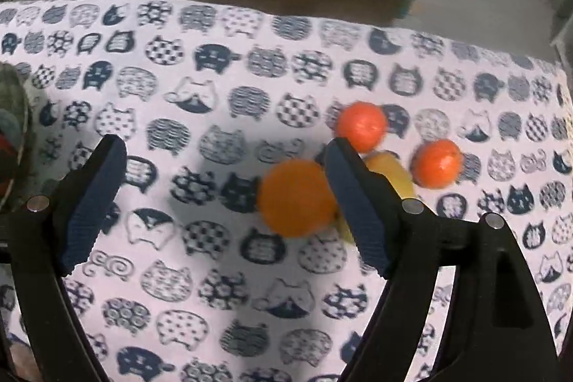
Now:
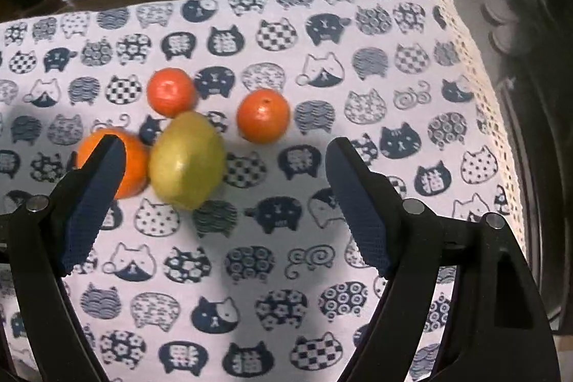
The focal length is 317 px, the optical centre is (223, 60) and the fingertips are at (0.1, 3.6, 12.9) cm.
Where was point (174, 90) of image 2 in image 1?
[374, 128]
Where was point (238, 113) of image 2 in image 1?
[414, 157]
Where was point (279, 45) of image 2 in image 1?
[450, 95]
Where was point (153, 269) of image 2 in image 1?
[310, 306]
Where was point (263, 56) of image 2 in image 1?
[435, 103]
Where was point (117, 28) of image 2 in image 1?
[296, 40]
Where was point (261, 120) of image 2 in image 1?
[444, 169]
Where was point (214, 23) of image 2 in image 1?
[398, 60]
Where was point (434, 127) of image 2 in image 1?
[544, 191]
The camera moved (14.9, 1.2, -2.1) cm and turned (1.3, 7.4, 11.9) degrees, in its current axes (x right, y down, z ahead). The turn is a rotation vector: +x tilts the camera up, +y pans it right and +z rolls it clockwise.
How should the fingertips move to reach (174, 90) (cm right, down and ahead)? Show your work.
Same point in image 1: (374, 128)
Lens distortion: too large to triangulate
Depth by eye ~ 27.6 cm
Right of the camera ~ -4.4 cm
Down from the camera ~ 2.7 cm
From the fingertips = (right, down, depth) - fingertips = (-4.4, 2.7, 27.6) - (0.1, 3.6, 12.9) = (-4.5, -0.9, 14.7) cm
Is that point where the fingertips would close? no
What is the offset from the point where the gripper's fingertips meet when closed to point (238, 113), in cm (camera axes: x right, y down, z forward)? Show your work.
Same point in image 1: (414, 157)
Lens distortion: too large to triangulate
Depth by eye ~ 26.9 cm
Right of the camera = (x - centre x) * depth / focal length = (238 - 223) * 26.9 / 317 = 1.3 cm
Down from the camera = (y - centre y) * depth / focal length = (113 - 60) * 26.9 / 317 = 4.5 cm
From the fingertips = (right, down, depth) - fingertips = (1.3, 4.5, 26.9) - (0.1, 3.6, 12.9) = (1.2, 0.9, 14.0) cm
Is that point where the fingertips would close? no
